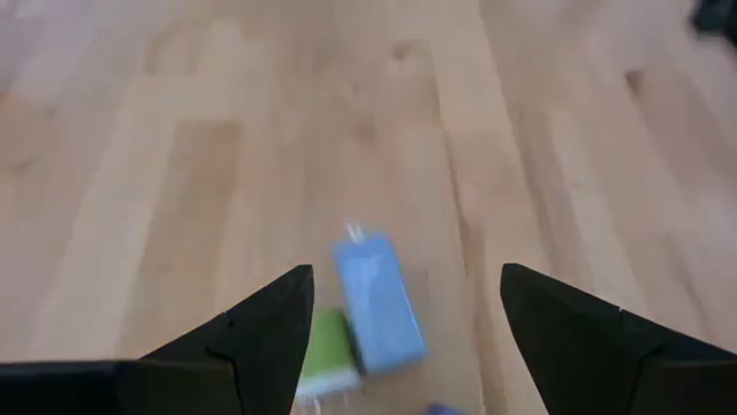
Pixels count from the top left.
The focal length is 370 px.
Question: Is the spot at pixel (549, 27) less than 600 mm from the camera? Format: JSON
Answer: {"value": true}

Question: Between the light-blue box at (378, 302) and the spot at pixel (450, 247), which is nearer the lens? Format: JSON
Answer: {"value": "light-blue box at (378, 302)"}

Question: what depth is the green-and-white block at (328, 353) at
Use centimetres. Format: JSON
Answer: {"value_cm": 16.3}

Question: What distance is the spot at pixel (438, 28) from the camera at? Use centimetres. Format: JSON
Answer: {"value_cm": 31.2}

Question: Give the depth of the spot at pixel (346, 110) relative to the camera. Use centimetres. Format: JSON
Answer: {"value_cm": 27.0}

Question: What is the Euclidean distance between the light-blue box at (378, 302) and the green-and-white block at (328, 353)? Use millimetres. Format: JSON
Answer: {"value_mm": 33}

